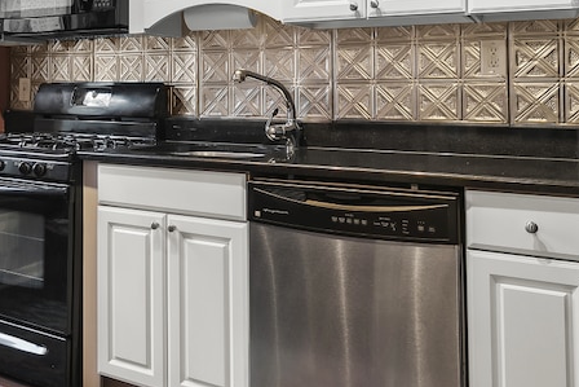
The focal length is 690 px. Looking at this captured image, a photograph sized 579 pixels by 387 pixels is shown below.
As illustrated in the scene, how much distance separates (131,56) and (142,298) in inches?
49.8

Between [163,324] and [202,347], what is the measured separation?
0.17 metres

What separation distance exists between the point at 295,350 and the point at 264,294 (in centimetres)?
19

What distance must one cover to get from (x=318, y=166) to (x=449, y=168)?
376 millimetres

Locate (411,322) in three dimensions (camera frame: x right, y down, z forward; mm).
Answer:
(324, 350, 2086)

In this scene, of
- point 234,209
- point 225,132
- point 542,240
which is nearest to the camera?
point 542,240

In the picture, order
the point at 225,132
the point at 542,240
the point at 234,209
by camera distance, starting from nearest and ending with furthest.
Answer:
the point at 542,240
the point at 234,209
the point at 225,132

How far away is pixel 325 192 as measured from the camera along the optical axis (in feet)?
7.05

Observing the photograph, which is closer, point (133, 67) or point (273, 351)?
point (273, 351)

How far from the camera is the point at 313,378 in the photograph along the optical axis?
2.24 meters

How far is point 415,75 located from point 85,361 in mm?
1650

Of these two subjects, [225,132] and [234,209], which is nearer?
[234,209]

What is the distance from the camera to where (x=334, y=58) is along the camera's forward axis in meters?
2.79

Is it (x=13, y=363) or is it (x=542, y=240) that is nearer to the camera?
(x=542, y=240)

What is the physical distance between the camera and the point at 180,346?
8.08ft

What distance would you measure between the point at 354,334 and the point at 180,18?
1500mm

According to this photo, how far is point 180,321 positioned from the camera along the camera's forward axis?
245 centimetres

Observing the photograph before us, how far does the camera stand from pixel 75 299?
261cm

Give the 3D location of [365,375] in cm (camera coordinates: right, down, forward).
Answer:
(20, 52, 216)

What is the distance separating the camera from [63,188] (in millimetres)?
2551

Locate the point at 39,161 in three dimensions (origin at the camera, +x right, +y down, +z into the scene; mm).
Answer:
(-978, -121, 2599)

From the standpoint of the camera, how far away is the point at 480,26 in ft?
8.43

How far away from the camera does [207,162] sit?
2.32 meters
